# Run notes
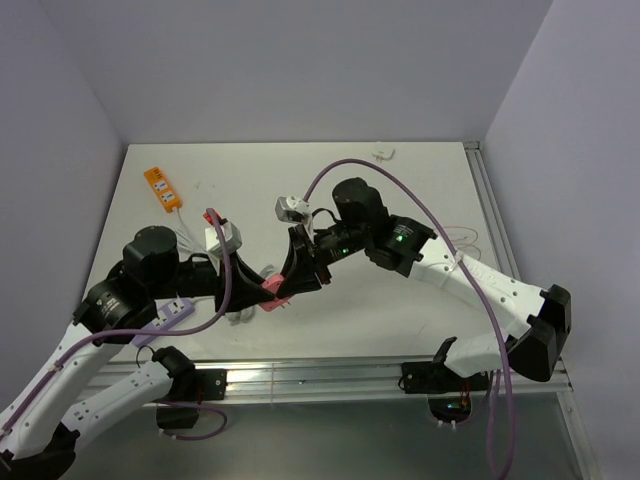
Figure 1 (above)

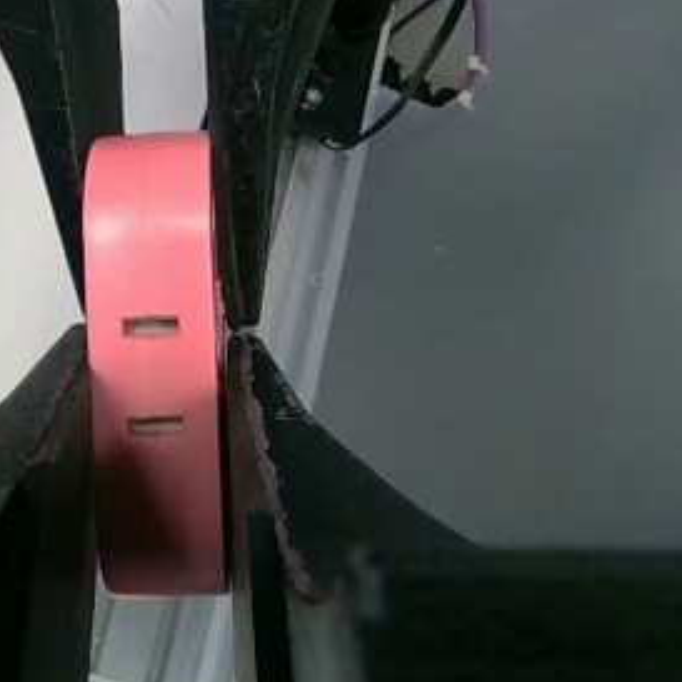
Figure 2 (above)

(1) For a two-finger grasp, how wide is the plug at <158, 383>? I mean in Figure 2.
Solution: Edge to edge, the plug at <158, 383> spans 1.8 cm.
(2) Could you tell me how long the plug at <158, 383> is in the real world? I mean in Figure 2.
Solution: The longest side of the plug at <158, 383> is approximately 6.1 cm.
